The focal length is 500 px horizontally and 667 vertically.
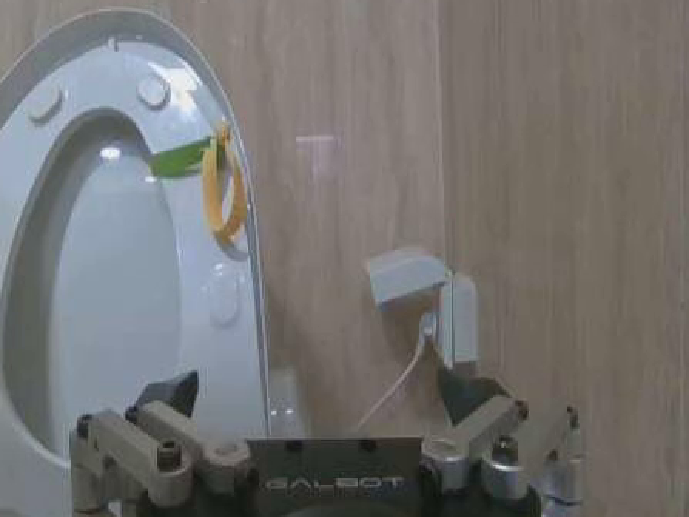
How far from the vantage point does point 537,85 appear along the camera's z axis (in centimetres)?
53.4

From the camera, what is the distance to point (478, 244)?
0.718 metres

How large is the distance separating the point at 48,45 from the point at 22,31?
0.314m

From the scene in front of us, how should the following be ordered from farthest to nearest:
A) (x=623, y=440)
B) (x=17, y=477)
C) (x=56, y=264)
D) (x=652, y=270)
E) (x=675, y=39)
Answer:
(x=56, y=264), (x=17, y=477), (x=623, y=440), (x=652, y=270), (x=675, y=39)

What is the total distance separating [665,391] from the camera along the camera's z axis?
37.4cm

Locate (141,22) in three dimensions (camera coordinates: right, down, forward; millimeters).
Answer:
(-243, -211, 567)

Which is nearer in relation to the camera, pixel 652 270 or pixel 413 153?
pixel 652 270

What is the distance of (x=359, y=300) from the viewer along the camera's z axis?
2.852 ft

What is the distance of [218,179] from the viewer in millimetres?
515

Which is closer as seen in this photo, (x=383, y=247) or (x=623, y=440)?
(x=623, y=440)

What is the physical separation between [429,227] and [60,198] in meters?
0.569

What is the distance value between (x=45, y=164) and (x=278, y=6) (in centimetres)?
43.7

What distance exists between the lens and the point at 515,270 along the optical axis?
23.82 inches

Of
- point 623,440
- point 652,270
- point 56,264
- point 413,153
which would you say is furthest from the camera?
point 413,153

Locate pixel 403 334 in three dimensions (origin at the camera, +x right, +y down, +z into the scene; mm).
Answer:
(97, 96, 878)

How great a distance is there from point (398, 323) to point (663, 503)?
0.518 metres

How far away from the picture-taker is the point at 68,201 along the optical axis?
560mm

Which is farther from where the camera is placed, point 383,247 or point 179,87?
point 383,247

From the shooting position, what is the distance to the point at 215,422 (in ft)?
1.633

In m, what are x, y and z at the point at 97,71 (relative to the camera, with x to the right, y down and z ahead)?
(-0.288, -0.163, 0.551)

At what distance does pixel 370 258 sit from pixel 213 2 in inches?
16.50

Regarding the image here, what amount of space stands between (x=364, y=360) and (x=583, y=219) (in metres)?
0.476

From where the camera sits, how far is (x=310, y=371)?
87.0 cm
